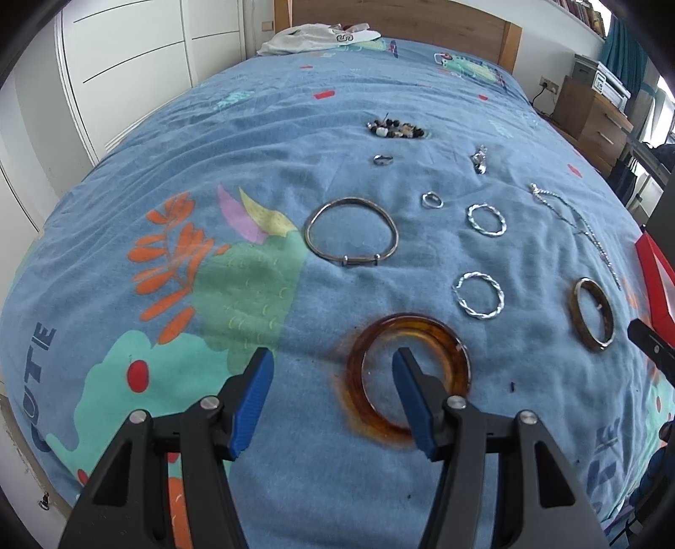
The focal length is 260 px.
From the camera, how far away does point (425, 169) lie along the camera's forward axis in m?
0.236

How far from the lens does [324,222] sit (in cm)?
19.7

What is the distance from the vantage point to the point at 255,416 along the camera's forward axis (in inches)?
3.36

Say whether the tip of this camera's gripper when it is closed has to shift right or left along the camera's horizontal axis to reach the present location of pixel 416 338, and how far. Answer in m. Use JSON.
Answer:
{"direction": "right", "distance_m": 0.051}

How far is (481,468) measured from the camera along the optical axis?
0.045 meters

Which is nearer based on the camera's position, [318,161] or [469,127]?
[318,161]

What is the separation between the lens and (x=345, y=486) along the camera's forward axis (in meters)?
0.104

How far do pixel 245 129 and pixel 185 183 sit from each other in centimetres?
11.8

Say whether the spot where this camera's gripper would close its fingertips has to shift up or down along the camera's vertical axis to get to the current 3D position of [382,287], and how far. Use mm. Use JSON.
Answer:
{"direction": "up", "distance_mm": 33}

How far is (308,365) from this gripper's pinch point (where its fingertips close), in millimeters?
21

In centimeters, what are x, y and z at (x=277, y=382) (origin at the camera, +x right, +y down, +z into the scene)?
(-3.2, 5.5, 13.6)

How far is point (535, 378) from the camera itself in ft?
0.429

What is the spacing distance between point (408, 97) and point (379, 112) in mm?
151

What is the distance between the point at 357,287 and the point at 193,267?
0.121 meters

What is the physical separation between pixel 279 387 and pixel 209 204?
16.8 cm

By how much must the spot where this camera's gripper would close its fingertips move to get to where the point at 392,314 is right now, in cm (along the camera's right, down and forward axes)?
(3.6, -1.6, 2.7)

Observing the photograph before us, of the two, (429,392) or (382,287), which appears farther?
(382,287)

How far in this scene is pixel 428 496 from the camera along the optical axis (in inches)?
3.92

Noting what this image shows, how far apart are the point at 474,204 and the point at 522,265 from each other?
7.5cm

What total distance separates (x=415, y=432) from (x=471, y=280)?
0.434ft

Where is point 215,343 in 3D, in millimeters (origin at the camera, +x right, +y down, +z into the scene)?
(-74, 37, 147)

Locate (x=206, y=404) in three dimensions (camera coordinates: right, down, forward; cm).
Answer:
(-4.2, 4.0, 7.2)

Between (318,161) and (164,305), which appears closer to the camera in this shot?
(164,305)

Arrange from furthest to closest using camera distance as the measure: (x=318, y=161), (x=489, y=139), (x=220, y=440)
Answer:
1. (x=489, y=139)
2. (x=318, y=161)
3. (x=220, y=440)

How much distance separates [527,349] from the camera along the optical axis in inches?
5.59

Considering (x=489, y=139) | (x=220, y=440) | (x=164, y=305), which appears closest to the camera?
(x=220, y=440)

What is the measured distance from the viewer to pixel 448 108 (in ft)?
1.249
